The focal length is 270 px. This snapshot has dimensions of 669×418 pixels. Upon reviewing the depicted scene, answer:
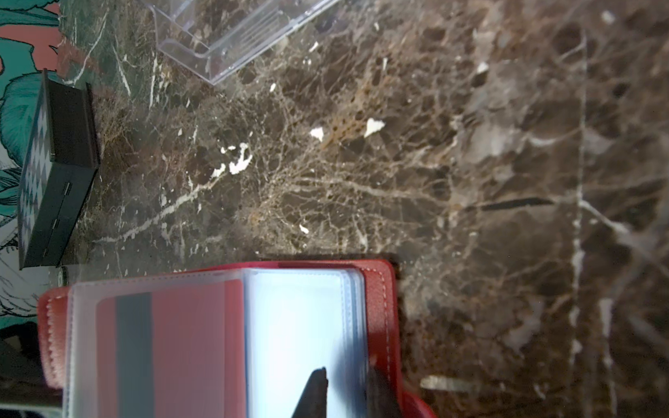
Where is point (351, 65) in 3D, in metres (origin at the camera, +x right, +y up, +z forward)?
(0.007, 0.054, 0.114)

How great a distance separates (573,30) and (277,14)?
0.12 meters

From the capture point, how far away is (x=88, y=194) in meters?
0.35

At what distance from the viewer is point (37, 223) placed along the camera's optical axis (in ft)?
1.15

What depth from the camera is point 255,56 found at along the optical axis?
0.505 ft

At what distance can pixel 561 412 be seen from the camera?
65 mm

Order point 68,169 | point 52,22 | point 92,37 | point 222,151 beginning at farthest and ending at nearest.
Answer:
point 52,22 > point 92,37 > point 68,169 > point 222,151

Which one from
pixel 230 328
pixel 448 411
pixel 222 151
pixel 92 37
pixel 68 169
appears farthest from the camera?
pixel 92 37

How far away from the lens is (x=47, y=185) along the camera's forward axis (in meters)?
0.32

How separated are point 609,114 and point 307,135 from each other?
0.328 ft

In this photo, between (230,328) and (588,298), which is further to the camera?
(230,328)

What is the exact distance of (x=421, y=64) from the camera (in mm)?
95

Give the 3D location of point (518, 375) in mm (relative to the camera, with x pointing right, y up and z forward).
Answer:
(51, -43, 71)

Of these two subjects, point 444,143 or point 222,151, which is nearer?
point 444,143

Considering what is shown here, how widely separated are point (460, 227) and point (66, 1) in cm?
67.1

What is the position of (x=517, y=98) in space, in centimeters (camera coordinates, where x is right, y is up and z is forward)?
(5.2, 2.9, 7.7)

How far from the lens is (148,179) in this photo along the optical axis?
23.7 cm

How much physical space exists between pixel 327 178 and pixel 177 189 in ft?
0.45

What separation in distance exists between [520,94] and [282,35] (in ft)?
0.37

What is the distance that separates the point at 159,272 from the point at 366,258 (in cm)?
18.9

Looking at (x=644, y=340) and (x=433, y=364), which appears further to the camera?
(x=433, y=364)

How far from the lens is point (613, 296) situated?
0.201 feet

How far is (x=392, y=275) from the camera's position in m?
0.09
